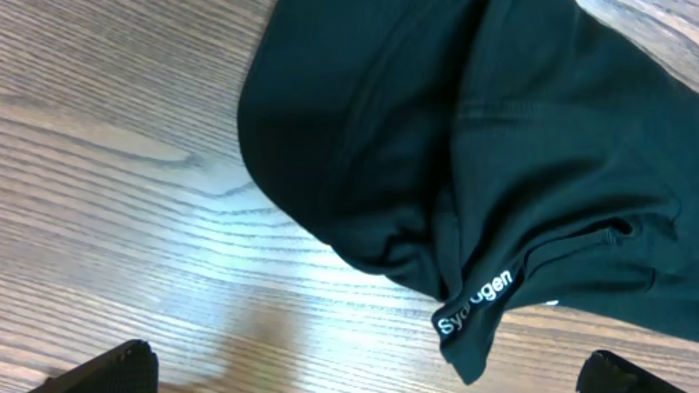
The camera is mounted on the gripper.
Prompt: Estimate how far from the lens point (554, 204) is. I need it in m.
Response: Its depth is about 0.228 meters.

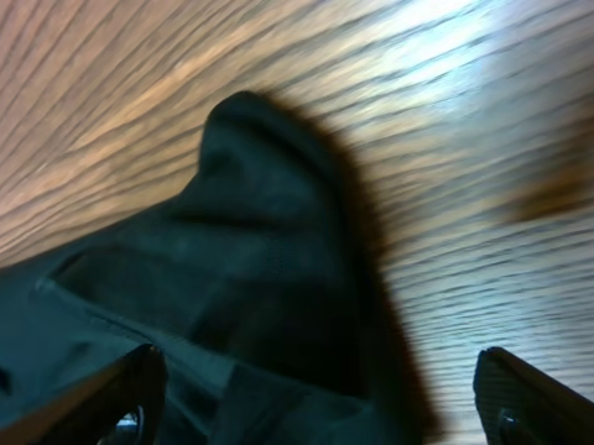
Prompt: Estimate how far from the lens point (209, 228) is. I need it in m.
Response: Its depth is about 0.150 meters.

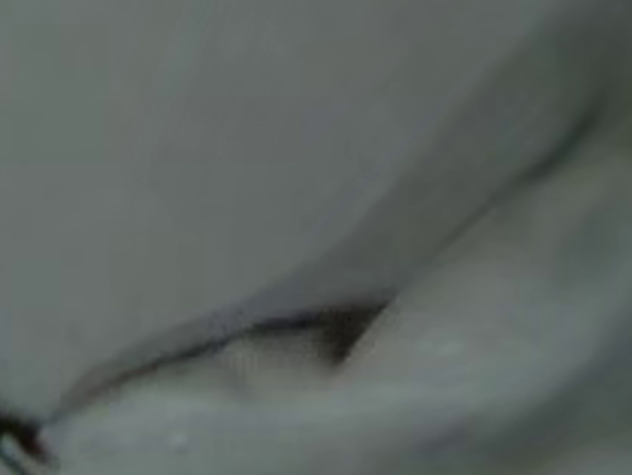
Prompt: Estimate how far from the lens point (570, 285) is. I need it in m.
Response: Its depth is about 0.225 meters.

